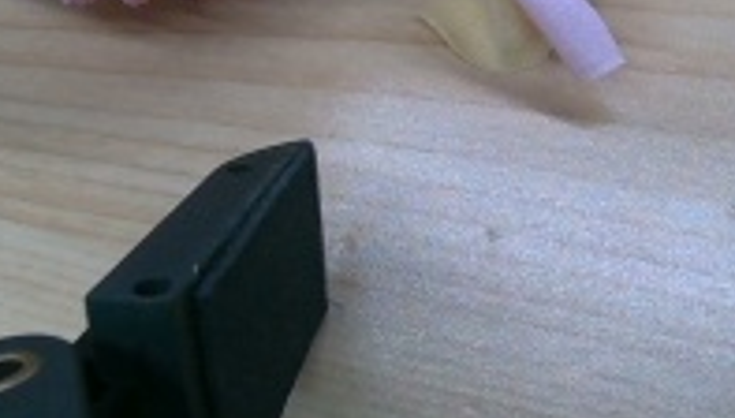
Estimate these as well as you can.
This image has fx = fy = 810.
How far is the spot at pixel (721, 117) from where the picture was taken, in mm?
108

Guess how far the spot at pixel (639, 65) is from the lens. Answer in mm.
115

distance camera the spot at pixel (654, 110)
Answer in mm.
111

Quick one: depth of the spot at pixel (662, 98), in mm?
111

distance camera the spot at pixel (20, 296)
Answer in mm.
116

